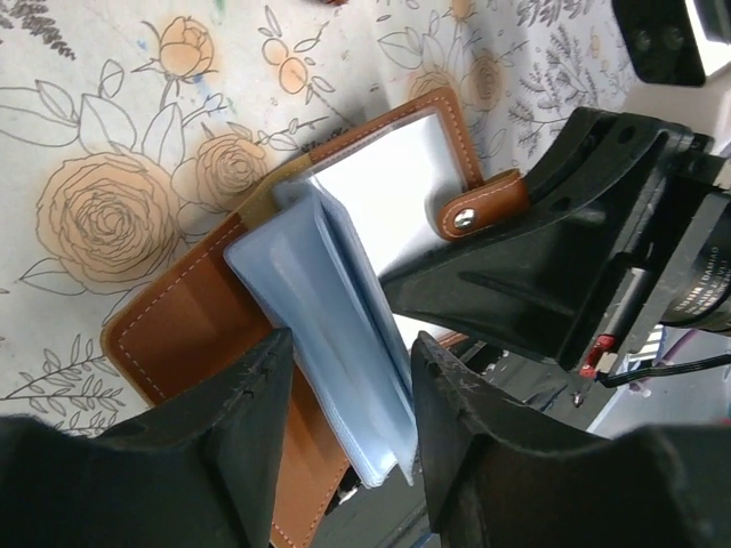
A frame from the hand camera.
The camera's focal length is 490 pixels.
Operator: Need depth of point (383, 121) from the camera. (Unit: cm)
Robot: 17.5 cm
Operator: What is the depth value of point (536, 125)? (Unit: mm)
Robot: 281 mm
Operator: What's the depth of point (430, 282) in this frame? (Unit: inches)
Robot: 7.8 in
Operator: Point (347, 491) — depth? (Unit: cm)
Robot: 21.9 cm
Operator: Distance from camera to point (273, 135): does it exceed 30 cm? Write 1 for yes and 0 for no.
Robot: 0
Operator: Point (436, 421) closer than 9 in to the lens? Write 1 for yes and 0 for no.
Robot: 1
